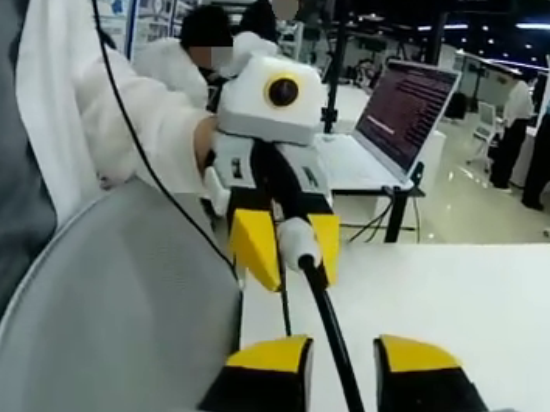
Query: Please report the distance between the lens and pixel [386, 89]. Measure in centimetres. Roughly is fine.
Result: 77 centimetres.
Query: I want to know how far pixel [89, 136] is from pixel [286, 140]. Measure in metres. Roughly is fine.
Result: 0.23 metres.
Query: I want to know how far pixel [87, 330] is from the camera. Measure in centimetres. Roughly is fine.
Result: 23 centimetres.
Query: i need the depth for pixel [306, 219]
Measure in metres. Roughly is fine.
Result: 0.20 metres.
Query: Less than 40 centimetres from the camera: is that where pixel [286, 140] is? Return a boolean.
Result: True
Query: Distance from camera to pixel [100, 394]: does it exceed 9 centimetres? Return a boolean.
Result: True
